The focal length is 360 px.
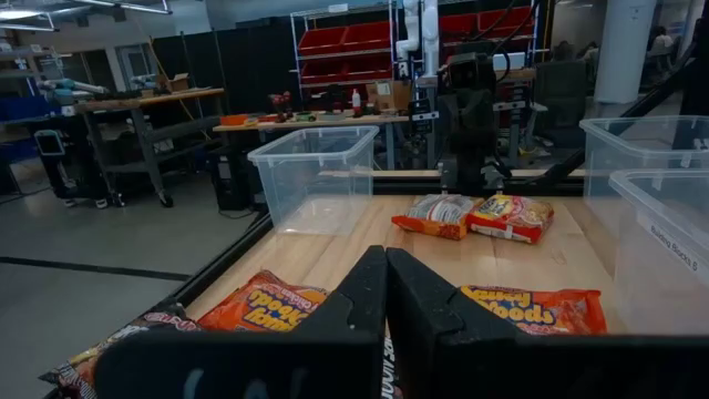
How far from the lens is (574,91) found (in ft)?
10.591

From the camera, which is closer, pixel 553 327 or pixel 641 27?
pixel 553 327

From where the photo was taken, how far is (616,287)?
41.7cm

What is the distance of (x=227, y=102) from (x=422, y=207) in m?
4.240

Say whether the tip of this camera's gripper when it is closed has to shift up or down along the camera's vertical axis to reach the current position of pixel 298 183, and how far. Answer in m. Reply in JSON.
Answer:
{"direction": "up", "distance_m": 0.051}

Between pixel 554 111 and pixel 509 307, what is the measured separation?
3508 millimetres

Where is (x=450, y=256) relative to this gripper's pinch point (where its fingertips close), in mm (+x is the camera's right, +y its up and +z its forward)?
(127, -60, 417)

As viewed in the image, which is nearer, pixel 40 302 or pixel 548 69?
pixel 40 302

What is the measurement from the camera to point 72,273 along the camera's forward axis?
2353mm

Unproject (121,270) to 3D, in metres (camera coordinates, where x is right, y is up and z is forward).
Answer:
(-1.544, -0.447, 2.332)

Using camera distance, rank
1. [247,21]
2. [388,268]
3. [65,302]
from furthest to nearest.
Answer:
[247,21], [65,302], [388,268]

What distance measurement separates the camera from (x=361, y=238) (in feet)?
1.976

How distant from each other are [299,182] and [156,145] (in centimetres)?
371.2

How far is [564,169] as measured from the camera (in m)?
0.697

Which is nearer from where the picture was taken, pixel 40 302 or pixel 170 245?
pixel 40 302

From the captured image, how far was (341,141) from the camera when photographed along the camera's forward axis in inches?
29.79

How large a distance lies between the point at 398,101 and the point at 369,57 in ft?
4.894

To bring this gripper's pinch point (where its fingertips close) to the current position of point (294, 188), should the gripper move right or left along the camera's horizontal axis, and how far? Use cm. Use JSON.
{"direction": "left", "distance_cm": 11.3}

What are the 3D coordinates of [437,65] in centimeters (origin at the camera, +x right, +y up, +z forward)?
(55.7, 95.0, 248.4)

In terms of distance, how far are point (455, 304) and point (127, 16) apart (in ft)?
19.302

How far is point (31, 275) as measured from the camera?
7.800ft

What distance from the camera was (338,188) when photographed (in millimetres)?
577

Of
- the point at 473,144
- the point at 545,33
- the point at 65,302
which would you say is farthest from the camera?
the point at 545,33

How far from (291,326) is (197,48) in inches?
189.42

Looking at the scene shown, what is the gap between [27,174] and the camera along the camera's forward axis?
4.548 meters

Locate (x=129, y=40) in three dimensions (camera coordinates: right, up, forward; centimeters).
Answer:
(-295.9, 211.0, 461.4)

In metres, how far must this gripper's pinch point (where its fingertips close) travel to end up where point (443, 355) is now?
0.050
